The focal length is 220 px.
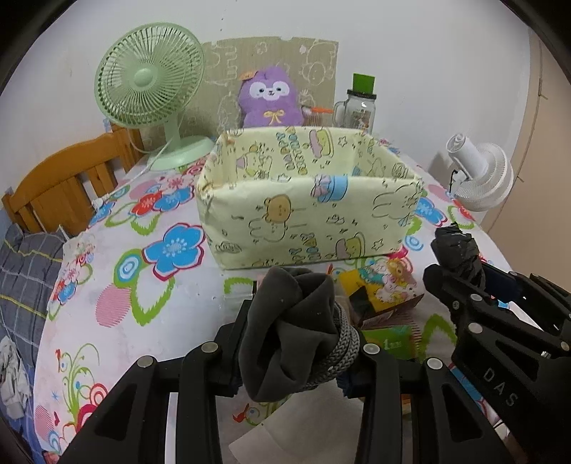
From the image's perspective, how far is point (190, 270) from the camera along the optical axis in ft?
0.704

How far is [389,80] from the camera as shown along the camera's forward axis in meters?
0.453

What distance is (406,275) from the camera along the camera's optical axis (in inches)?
7.21

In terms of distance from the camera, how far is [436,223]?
276mm

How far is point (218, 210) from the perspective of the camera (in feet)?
0.490

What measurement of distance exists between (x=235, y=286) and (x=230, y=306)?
0.073 ft

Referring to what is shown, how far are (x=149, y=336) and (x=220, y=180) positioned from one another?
6.37 inches

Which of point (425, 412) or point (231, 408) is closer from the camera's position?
point (425, 412)

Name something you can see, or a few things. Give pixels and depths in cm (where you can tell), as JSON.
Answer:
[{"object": "white cloth", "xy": [285, 438], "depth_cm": 9.9}, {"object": "green fan", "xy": [149, 79]}, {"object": "pale yellow fabric box", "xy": [307, 200], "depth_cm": 15.7}, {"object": "flowered tablecloth", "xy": [118, 286], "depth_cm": 19.5}]

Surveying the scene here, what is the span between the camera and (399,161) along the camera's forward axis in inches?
7.46

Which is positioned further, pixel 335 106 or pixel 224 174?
pixel 335 106

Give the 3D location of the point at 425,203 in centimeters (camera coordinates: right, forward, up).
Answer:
(23.2, 31.2, 7.8)

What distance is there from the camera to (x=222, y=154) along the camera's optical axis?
8.59 inches

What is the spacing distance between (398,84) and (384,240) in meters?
0.603

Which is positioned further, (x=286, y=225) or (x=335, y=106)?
(x=335, y=106)

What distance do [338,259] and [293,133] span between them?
0.169 m

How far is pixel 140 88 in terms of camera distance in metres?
0.226

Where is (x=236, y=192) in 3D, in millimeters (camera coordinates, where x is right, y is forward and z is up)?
(-35, 144, 39)
